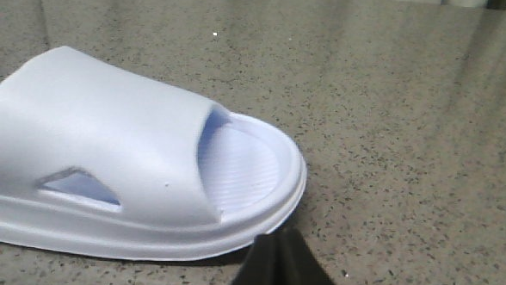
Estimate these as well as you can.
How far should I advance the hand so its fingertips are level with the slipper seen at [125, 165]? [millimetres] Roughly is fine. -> 50 mm forward.
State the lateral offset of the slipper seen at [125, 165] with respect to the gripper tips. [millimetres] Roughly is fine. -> Roughly 58 mm to the left.
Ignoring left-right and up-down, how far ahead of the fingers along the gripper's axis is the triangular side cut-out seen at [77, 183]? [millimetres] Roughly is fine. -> Looks like 59 mm.
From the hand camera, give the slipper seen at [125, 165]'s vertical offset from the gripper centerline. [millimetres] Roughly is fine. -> Jog 9 mm up.
